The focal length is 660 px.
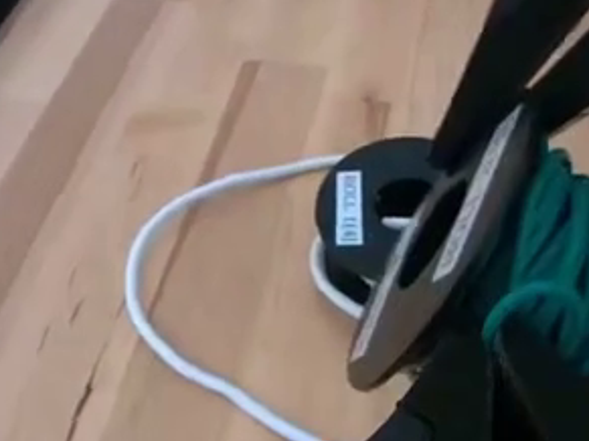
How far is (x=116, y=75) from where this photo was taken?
13.95 inches

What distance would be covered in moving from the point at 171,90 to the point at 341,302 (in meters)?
0.161

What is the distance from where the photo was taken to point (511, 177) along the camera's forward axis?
123 mm

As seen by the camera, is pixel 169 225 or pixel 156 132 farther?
pixel 156 132

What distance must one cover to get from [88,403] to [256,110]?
0.498ft

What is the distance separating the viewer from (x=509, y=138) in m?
0.129

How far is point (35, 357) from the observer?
0.855 feet

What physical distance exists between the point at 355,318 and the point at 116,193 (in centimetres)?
12.4

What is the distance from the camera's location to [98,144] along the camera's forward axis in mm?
326

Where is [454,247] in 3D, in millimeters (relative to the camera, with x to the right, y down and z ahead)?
(30, 5, 120)

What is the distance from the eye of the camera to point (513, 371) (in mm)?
80

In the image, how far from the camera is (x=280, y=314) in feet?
0.835

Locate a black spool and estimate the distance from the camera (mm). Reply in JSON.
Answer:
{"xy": [450, 255], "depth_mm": 120}

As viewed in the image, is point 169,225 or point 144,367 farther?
point 169,225

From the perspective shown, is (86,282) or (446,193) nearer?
(446,193)

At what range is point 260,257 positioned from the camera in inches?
10.70

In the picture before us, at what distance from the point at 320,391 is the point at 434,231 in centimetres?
10.8

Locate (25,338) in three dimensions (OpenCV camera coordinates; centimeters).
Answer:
(-9.8, 4.5, 26.6)

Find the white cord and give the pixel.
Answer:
(162, 348)
